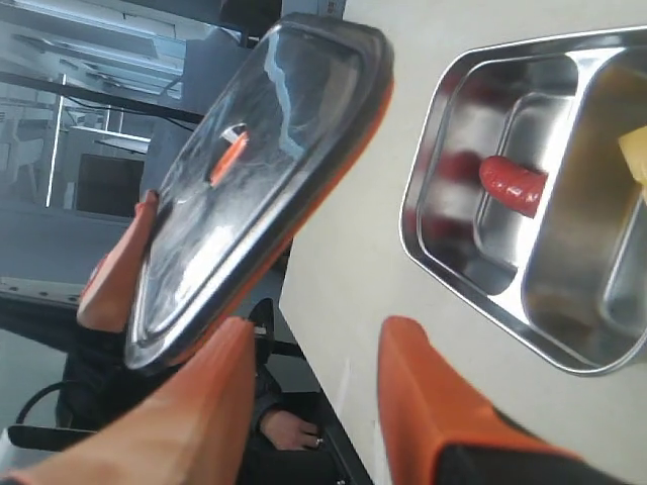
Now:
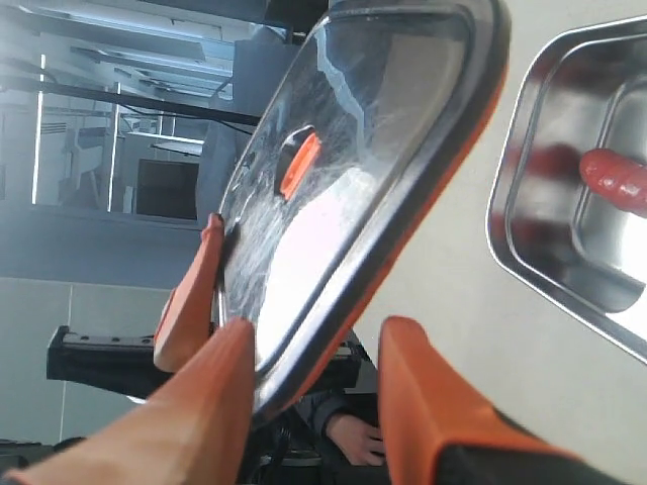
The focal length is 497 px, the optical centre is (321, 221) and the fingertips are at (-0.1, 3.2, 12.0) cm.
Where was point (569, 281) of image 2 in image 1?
[468, 272]
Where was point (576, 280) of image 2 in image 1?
[474, 271]
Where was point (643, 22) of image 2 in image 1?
[529, 45]
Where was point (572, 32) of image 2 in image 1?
[474, 51]
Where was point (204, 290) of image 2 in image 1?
[131, 259]
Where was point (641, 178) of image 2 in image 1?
[525, 181]
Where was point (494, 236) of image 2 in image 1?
[406, 231]
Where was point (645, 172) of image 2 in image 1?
[529, 177]
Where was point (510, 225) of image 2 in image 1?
[420, 222]
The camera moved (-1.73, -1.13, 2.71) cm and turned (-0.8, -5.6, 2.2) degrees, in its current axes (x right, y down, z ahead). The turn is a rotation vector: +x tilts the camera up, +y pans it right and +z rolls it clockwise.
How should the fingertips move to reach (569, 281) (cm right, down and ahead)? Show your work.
Match in image 1: (468, 272)
Lens distortion: small
Without the rotation = (468, 272) rotated by (0.8, 5.6, -2.2) degrees = (524, 260)
Disparity in x = 524 - 569 = -45 px
Pixels from centre = 524 - 321 = 203 px
Depth = (focal length * move right - pixels from centre * move ahead) / disparity = (497 * (-1.73) - 203 * 2.71) / (-45) = (-859.81 - 550.13) / (-45) = -1409.94 / (-45) = 31.3 cm
Right of the camera ≈ 15.4 cm
Down from the camera ≈ 3.7 cm
Offset = (right, down, depth) - fingertips = (15.4, 3.7, 31.3) - (-0.1, 3.2, 12.0) = (15.5, 0.5, 19.3) cm
Between the fingers? no
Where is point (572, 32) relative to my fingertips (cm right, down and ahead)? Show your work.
Match in image 1: (474, 51)
Lens distortion: small
Without the rotation = (474, 51) rotated by (0.8, 5.6, -2.2) degrees = (523, 30)
Disparity in x = 523 - 572 = -49 px
Pixels from centre = 523 - 321 = 202 px
Depth = (focal length * move right - pixels from centre * move ahead) / disparity = (497 * (-1.73) - 202 * 2.71) / (-49) = (-859.81 - 547.42) / (-49) = -1407.23 / (-49) = 28.7 cm
Right of the camera ≈ 14.3 cm
Down from the camera ≈ -10.8 cm
Offset = (right, down, depth) - fingertips = (14.3, -10.8, 28.7) - (-0.1, 3.2, 12.0) = (14.4, -14.0, 16.7) cm
Between the fingers? no
